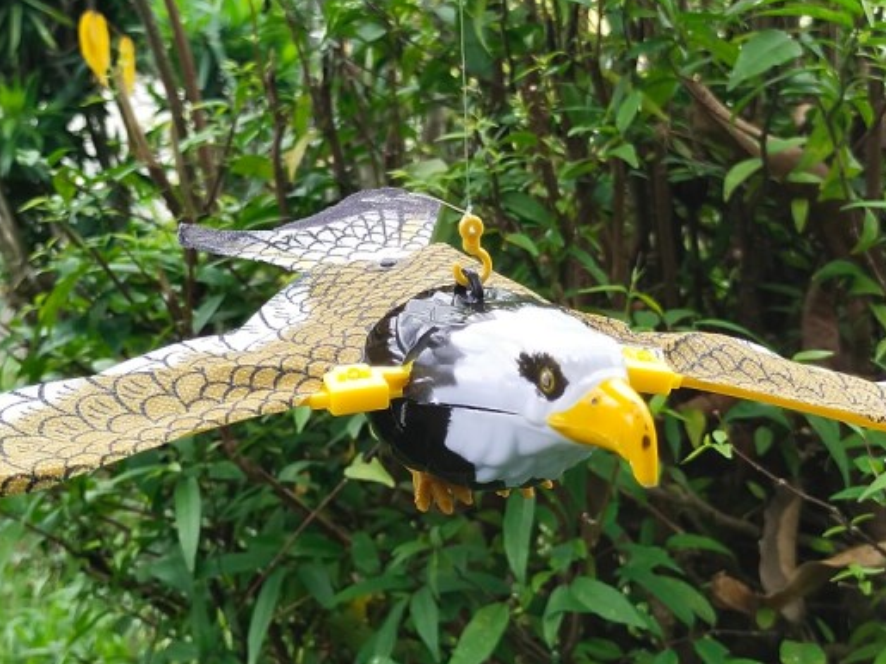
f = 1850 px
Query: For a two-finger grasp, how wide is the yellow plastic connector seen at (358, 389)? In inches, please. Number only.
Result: 0.6
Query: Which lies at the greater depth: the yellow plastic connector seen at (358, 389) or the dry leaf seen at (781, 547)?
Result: dry leaf
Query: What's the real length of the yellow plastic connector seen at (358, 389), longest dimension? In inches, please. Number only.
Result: 1.3
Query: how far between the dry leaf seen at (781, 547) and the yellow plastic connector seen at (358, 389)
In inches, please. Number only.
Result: 15.3
